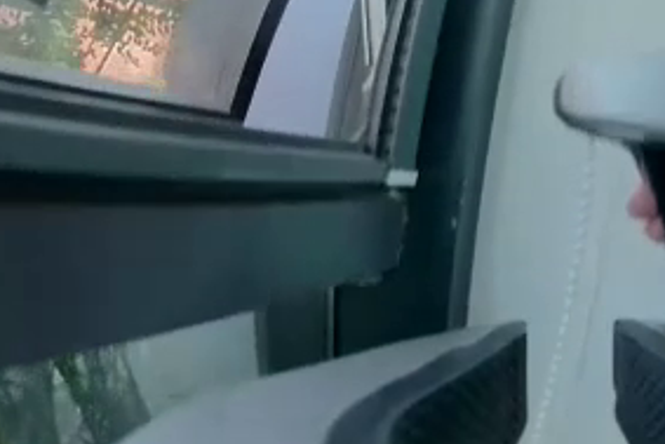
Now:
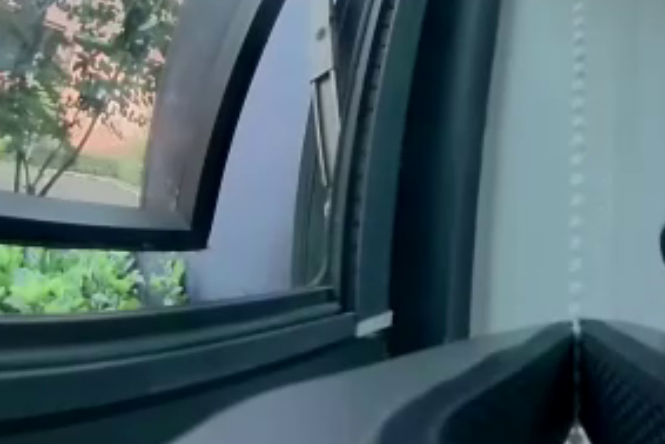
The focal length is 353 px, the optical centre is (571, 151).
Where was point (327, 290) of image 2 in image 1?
[364, 144]
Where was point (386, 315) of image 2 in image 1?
[412, 174]
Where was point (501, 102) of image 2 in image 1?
[526, 8]
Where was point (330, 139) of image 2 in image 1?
[375, 26]
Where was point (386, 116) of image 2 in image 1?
[430, 4]
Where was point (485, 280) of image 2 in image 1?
[498, 158]
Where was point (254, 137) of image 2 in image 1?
[296, 32]
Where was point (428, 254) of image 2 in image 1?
[453, 127]
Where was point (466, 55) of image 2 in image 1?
out of view
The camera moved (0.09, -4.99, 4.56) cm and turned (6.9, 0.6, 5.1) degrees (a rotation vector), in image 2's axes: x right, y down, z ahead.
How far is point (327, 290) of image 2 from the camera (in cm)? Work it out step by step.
Same point in image 1: (364, 144)
Lens distortion: too large to triangulate
Depth by eye ≈ 18.7 cm
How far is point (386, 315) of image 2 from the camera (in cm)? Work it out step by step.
Same point in image 1: (412, 174)
Lens distortion: too large to triangulate
Depth by eye ≈ 21.0 cm
